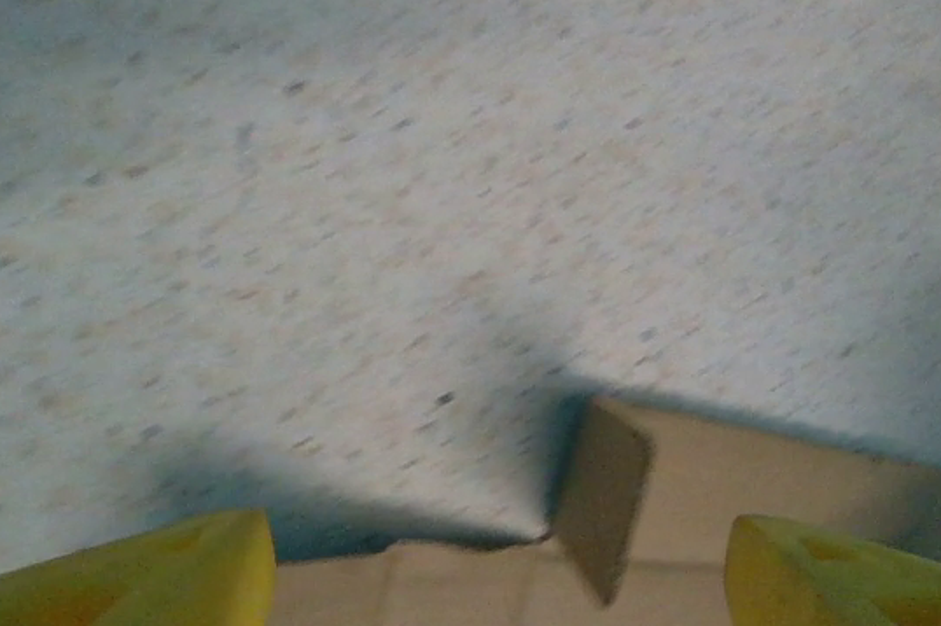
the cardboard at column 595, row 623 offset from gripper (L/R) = 3.2 cm to the right
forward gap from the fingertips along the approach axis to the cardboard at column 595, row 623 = 8.2 cm
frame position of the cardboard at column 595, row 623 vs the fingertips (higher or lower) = lower
